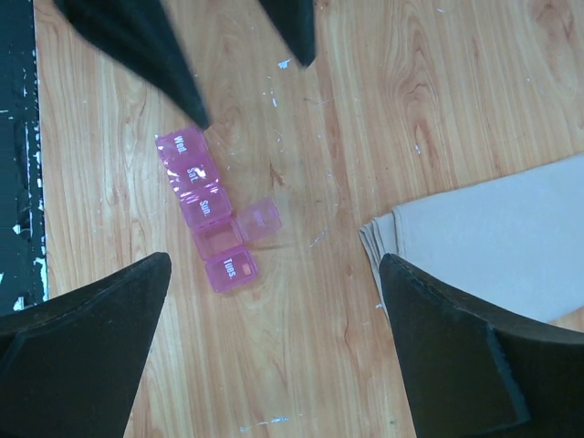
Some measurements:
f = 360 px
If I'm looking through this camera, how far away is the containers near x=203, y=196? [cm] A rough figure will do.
30 centimeters

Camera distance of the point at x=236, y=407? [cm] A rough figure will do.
30 centimeters

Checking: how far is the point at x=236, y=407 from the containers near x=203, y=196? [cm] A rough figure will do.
18 centimeters

